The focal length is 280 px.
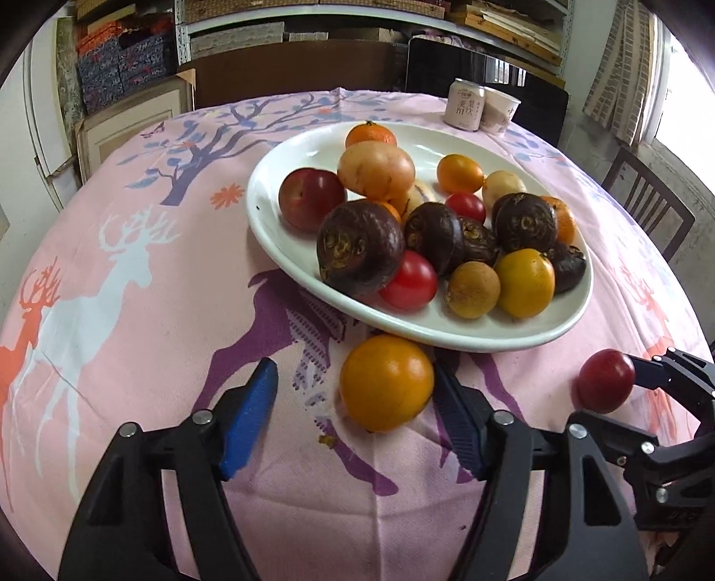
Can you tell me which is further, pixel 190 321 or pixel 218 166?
pixel 218 166

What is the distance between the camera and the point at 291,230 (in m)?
0.16

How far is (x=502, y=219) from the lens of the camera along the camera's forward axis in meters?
0.14

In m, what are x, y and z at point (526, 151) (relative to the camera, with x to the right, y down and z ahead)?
(0.291, -0.240, 0.350)

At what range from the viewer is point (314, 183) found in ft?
0.47

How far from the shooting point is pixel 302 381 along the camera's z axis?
121mm

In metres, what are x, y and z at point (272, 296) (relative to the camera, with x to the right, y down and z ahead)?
(-0.044, 0.001, 0.146)

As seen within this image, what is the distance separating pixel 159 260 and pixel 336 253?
135 mm

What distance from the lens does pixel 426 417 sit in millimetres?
112

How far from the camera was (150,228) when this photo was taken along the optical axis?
0.18m

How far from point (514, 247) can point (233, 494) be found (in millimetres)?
191

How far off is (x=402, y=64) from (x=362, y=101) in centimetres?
73.8

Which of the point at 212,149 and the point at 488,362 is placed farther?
the point at 212,149

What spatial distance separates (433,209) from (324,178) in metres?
0.06

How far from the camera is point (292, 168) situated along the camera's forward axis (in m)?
0.20

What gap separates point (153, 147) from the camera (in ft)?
1.00

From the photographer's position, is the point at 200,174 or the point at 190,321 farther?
the point at 200,174
